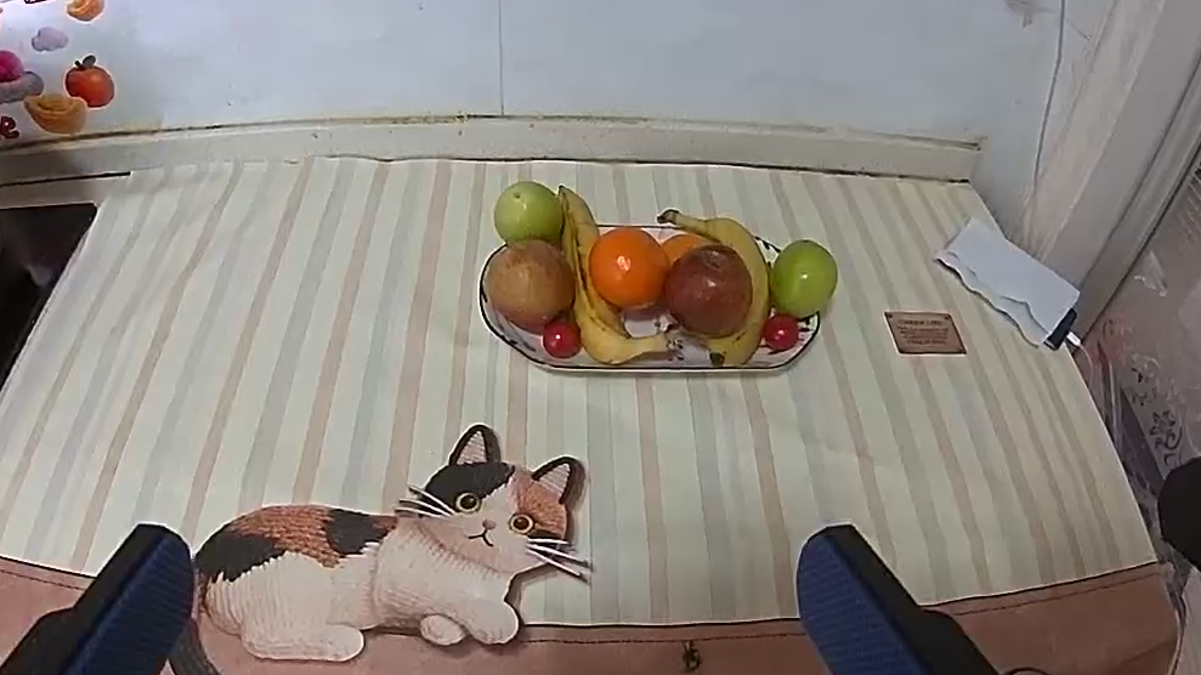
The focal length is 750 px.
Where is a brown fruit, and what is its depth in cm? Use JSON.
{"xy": [704, 296], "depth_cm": 50.5}
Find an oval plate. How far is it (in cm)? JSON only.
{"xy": [691, 357], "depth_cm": 54.5}
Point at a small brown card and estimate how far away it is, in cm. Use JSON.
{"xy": [921, 329], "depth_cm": 59.3}
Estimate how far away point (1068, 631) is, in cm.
38.9
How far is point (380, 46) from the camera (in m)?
0.684
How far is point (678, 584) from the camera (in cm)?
45.0
